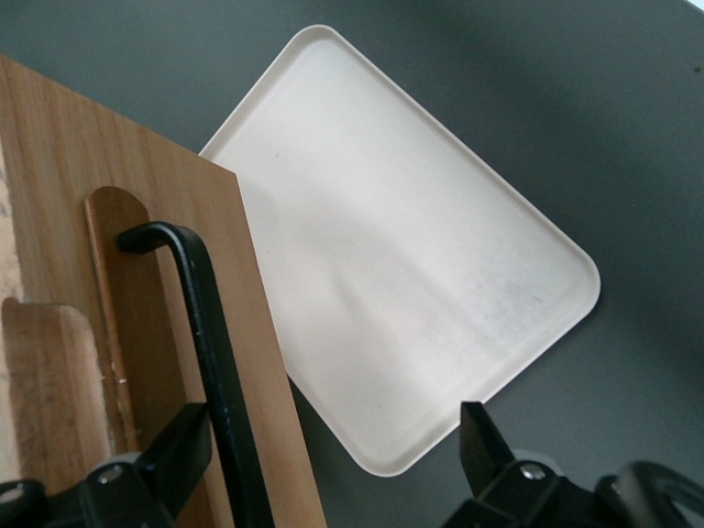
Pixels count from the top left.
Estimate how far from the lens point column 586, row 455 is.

Roughly 13.2 inches

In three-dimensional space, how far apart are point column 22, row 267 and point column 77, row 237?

Roughly 1.0 inches

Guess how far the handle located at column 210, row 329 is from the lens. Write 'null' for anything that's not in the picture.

Roughly 5.9 inches

